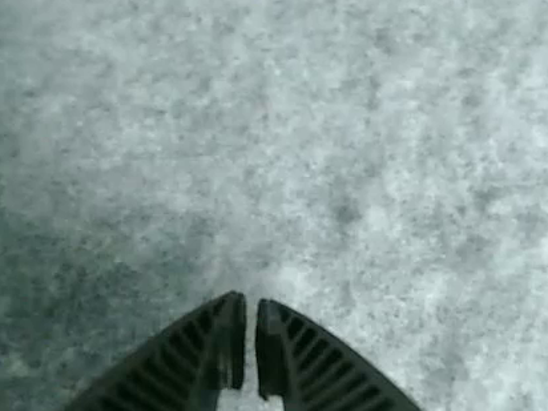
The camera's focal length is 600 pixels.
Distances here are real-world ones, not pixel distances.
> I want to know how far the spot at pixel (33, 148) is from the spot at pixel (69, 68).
0.8 in
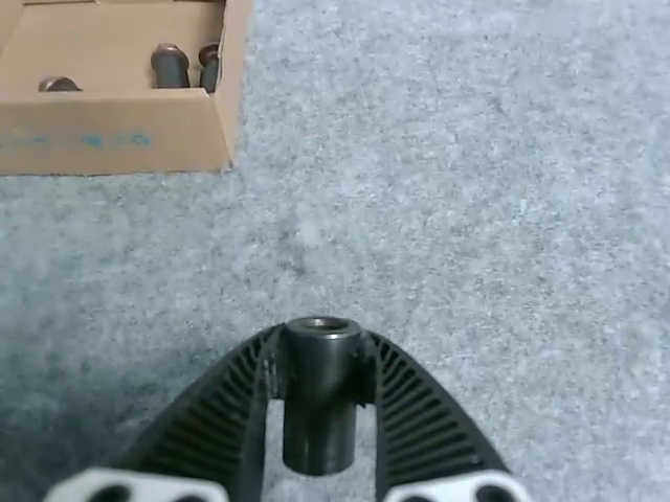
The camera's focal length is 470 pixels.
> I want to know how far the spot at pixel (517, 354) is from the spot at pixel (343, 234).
3.8 in
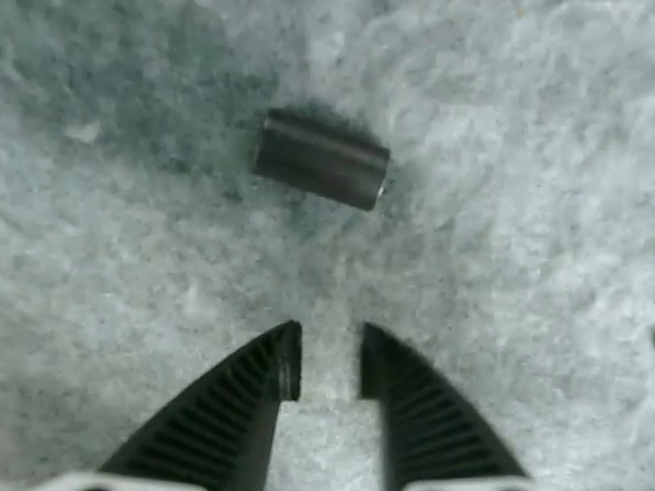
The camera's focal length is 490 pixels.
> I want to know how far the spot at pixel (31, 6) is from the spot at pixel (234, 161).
2.4 in
